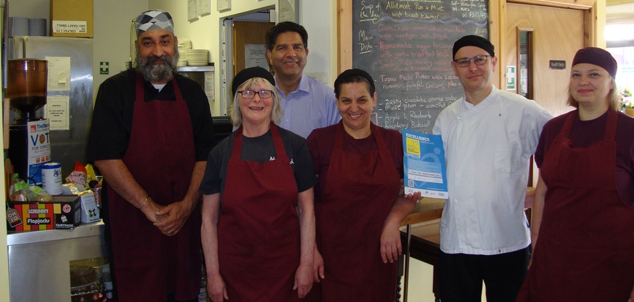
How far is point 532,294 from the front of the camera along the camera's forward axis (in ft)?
6.26

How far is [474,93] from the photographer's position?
2082 millimetres

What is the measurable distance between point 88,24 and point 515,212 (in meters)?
4.49

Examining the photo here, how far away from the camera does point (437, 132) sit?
7.26 feet

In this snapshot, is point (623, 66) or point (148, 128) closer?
point (148, 128)

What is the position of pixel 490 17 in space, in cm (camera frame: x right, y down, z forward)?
(147, -113, 431)

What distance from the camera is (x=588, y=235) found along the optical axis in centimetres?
174

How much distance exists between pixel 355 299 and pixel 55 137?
3.83 meters

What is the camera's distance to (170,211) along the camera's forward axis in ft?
6.97

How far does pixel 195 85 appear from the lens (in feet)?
7.55

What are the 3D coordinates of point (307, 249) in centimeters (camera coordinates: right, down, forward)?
(-4, 38, 199)

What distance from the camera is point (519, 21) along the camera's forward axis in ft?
15.1

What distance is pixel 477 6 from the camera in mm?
4258

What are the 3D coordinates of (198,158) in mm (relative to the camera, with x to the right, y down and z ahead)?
(-525, 35, 2244)

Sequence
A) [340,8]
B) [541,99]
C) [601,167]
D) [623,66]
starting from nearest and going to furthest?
[601,167]
[340,8]
[541,99]
[623,66]

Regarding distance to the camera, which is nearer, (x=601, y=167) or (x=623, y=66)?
(x=601, y=167)

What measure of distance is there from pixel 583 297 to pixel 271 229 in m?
1.13

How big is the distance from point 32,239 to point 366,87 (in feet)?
4.97

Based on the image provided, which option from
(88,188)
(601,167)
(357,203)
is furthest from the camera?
(88,188)

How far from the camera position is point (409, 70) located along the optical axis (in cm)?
391

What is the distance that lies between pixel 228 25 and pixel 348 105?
10.8 ft

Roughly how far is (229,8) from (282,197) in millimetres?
3377

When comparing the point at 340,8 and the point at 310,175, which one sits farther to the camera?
the point at 340,8
